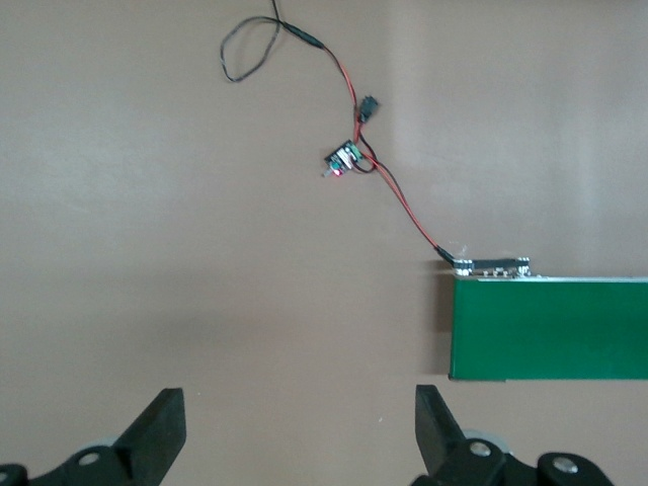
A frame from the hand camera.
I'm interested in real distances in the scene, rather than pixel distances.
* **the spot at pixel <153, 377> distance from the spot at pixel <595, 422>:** 74.2 cm.
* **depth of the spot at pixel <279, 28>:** 58.8 cm.
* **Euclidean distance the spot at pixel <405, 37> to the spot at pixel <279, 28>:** 19.0 cm.
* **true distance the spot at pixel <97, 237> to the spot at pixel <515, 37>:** 71.9 cm.
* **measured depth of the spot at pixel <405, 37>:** 59.0 cm.
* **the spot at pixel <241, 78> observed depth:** 59.6 cm.
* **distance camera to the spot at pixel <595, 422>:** 65.3 cm.
